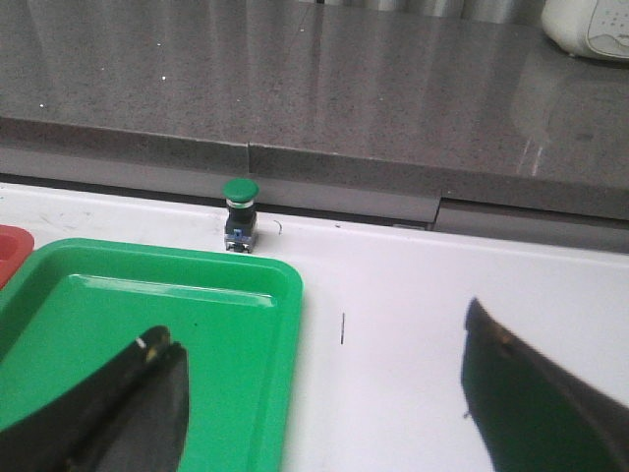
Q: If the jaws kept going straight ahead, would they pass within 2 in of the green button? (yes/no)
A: no
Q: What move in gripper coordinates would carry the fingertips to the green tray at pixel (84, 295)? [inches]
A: left 8.8 in, then down 6.1 in, then forward 12.3 in
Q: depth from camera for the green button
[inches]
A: roughly 19.7 in
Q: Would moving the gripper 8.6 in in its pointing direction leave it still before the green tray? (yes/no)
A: yes
